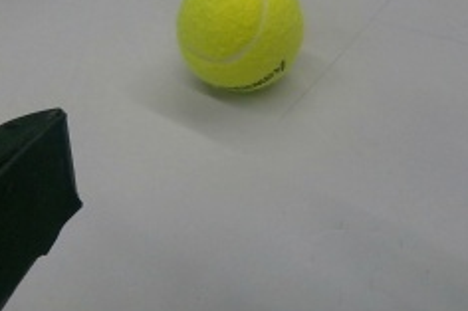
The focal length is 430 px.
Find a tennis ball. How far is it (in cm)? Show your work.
Location: (240, 18)
Opposite edges: (177, 27), (302, 27)
Size in the image = 302 − 177 = 125 px
Real size ≈ 6.2 cm
Depth = focal length × real size ÷ size in the image = 430 × 6.2 ÷ 125 = 21.3 cm
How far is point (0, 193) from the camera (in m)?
0.066
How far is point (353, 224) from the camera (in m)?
0.172
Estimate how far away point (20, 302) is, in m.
0.145
